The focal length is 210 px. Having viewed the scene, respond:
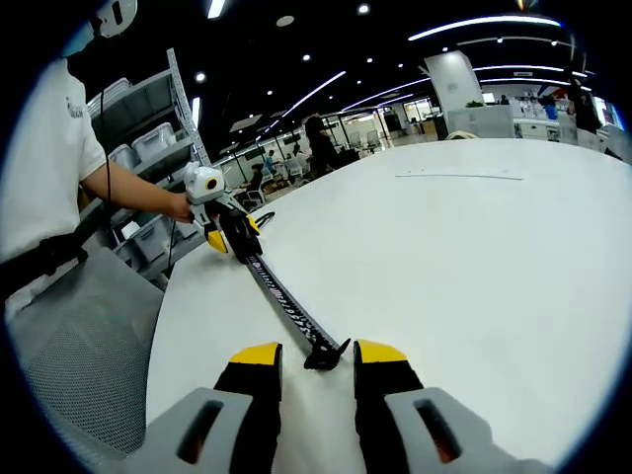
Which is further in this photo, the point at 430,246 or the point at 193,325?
the point at 193,325

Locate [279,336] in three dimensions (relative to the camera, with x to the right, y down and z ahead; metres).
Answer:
(-0.032, 0.076, 0.160)

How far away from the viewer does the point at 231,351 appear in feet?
0.522

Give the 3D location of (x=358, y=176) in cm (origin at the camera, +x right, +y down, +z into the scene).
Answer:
(12.0, -20.5, 59.6)

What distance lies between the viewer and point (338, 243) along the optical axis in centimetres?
26.9

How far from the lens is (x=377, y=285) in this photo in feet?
0.563

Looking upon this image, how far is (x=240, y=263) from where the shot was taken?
13.28 inches

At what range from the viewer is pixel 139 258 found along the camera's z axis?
107.9 centimetres

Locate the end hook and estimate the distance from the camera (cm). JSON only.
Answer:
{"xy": [326, 355], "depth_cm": 11.2}

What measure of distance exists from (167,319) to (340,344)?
0.287 meters

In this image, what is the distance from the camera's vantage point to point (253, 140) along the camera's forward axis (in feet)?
17.020

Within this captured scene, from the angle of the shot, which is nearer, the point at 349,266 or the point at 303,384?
the point at 303,384

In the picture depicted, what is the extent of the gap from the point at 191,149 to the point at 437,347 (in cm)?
151.9

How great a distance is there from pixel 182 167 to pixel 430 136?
5533 mm

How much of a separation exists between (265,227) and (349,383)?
0.411m

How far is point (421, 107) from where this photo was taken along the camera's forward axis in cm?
443.3

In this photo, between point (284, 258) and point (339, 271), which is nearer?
point (339, 271)

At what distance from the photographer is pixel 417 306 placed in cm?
13.5
